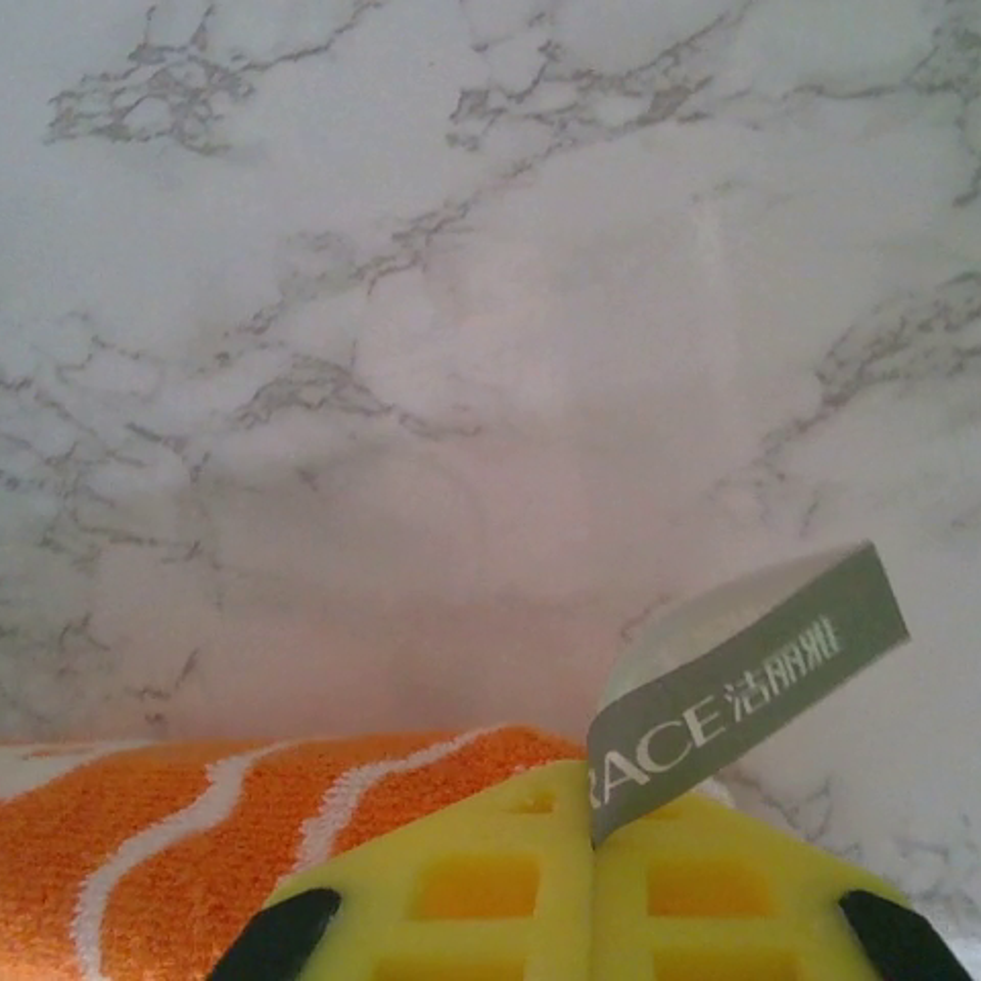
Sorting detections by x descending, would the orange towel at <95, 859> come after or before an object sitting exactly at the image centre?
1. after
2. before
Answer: 1
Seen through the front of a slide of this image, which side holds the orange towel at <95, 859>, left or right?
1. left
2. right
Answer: 1
